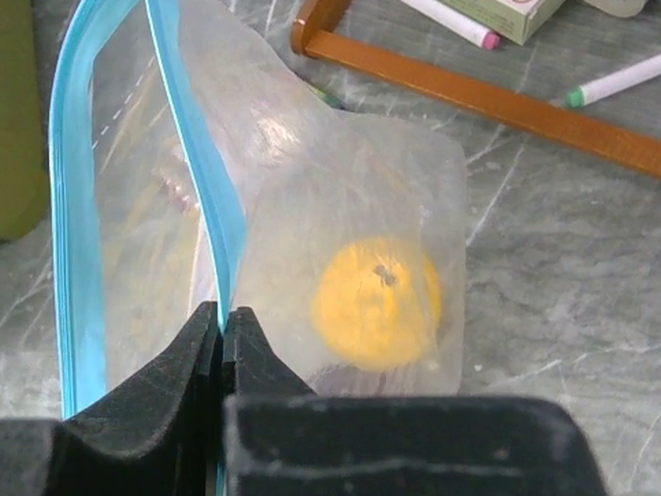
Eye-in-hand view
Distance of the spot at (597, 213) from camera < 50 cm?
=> yes
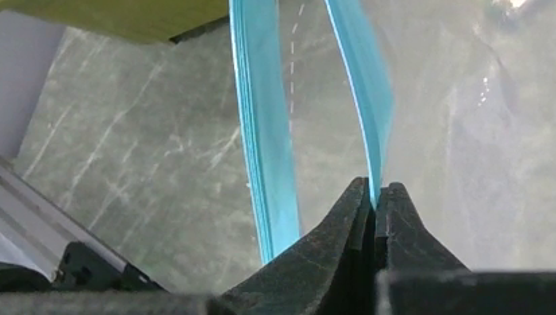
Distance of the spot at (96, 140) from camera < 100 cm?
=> yes
